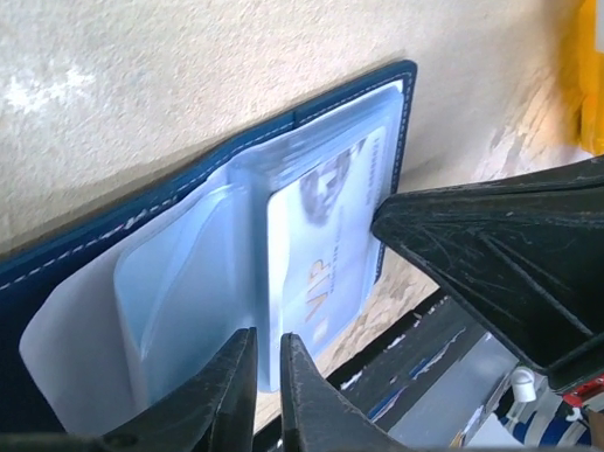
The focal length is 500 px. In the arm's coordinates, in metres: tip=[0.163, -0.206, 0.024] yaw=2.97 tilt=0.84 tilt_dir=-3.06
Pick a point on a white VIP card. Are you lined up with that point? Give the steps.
White VIP card: at (323, 248)
Where the gripper would land if it went straight down: (241, 322)
Gap right in the image ≈ 0.031 m
Gap up in the image ≈ 0.014 m
Image right, in the arm's axes = (cos(yaw), sin(yaw)) = (cos(2.97), sin(2.97)) = (-0.985, 0.171)
Image up, in the arm's axes = (-sin(yaw), cos(yaw)) = (-0.171, -0.985)
Move = gap right × image right + gap up × image up = 0.031 × (-0.985, 0.171) + 0.014 × (-0.171, -0.985) = (-0.033, -0.008) m
Target = tip + move = (0.163, -0.206) + (-0.033, -0.008) = (0.130, -0.214) m
Length of the move = √((-0.033)² + (-0.008)²) = 0.034 m
Lined up (within 0.02 m)? 0.034 ≥ 0.02, so no
